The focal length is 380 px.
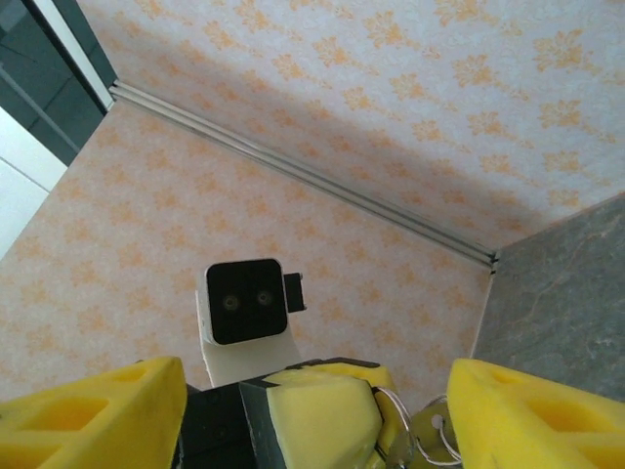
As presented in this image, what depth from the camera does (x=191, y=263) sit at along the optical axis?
801mm

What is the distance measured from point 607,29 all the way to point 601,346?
35.8cm

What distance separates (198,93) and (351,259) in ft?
1.56

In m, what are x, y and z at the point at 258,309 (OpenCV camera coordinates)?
(-0.030, 0.040, 0.198)

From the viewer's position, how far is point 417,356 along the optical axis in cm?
80.9

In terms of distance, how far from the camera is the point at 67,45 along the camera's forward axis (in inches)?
78.73

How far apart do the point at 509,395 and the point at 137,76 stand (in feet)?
3.09

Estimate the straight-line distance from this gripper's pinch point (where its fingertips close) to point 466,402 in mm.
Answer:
34

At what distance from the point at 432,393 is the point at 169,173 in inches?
29.07

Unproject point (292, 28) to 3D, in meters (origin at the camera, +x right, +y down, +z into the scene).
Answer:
(-0.034, -0.285, 0.534)

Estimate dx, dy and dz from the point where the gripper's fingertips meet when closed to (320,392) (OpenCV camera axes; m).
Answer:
(0.001, 0.017, 0.030)

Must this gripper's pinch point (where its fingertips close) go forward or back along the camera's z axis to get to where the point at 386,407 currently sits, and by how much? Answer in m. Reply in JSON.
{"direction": "forward", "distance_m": 0.024}

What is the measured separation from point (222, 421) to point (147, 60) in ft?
2.56

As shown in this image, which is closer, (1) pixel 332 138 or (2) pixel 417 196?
(1) pixel 332 138

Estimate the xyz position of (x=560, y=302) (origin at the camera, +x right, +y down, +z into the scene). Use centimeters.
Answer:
(36.6, 10.7, 56.8)

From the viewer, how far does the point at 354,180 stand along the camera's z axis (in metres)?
0.85

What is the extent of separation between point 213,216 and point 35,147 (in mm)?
1905

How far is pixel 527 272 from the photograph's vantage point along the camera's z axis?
0.68 m

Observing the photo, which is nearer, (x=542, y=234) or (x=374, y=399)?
(x=374, y=399)

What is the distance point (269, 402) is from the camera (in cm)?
13.1

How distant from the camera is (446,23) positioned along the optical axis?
0.43 metres

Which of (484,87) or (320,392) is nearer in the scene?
(320,392)

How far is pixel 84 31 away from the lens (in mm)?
2688

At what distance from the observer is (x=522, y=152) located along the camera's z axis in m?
0.56

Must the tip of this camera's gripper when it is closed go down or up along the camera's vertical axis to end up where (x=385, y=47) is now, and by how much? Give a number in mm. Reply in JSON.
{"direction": "up", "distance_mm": 276}

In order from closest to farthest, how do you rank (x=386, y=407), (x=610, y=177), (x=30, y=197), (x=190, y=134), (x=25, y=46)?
(x=386, y=407), (x=610, y=177), (x=190, y=134), (x=30, y=197), (x=25, y=46)

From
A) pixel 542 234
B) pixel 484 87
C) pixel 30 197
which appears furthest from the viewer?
pixel 30 197
